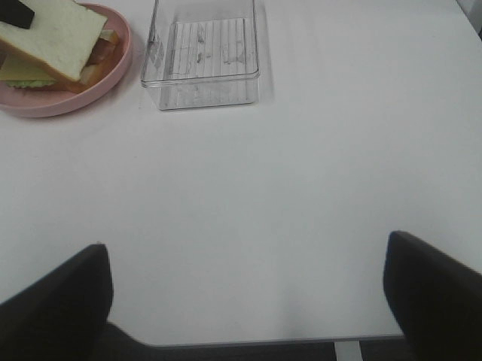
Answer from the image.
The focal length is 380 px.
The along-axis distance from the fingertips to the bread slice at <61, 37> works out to 36.5 cm.
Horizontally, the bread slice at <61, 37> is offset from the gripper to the left.
